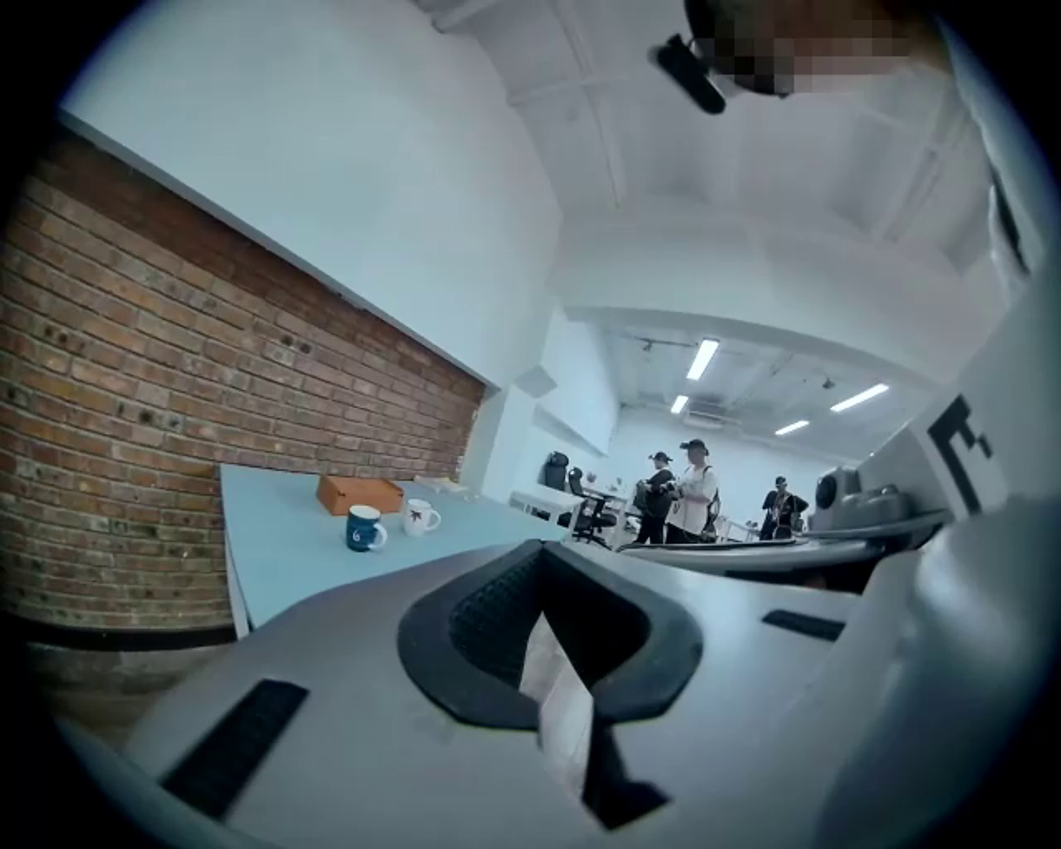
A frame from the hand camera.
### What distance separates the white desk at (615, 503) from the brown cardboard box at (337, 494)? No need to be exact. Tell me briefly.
Roughly 3.84m.

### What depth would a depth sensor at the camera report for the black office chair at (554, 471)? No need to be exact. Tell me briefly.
Approximately 2.89m.

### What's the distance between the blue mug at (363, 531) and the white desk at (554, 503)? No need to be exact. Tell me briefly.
Best guess: 1.48m.

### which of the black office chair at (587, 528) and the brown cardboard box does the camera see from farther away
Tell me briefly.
The black office chair is further.

